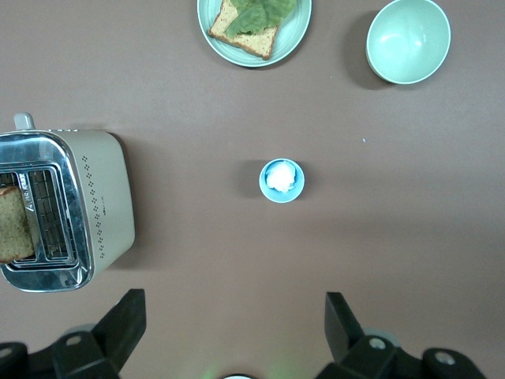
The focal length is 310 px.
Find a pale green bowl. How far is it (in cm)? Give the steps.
Position in the image: (409, 33)
Edge pixels: (366, 42), (450, 42)
Size in pixels = 450 − 366 = 84 px
True size ≈ 13.5 cm
Distance = focal length × true size ÷ size in pixels = 310 × 13.5 ÷ 84 = 49.8 cm
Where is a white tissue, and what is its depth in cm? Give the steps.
Position in the image: (281, 174)
Edge pixels: (280, 162), (280, 191)
Size in pixels = 191 − 162 = 29 px
True size ≈ 5.4 cm
Distance = focal length × true size ÷ size in pixels = 310 × 5.4 ÷ 29 = 57.7 cm
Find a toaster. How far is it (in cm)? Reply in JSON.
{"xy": [69, 173], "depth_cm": 44.2}
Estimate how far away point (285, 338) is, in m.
0.677
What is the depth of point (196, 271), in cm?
65.6
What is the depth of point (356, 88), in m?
0.570
